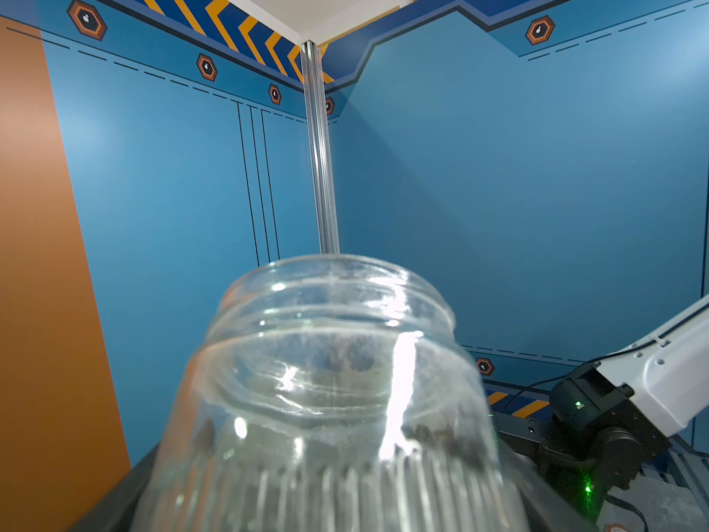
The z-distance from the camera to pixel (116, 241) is 423mm.
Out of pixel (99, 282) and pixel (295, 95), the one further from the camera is pixel (295, 95).
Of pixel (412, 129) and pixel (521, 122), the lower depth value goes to pixel (521, 122).
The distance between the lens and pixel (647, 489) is 568mm.
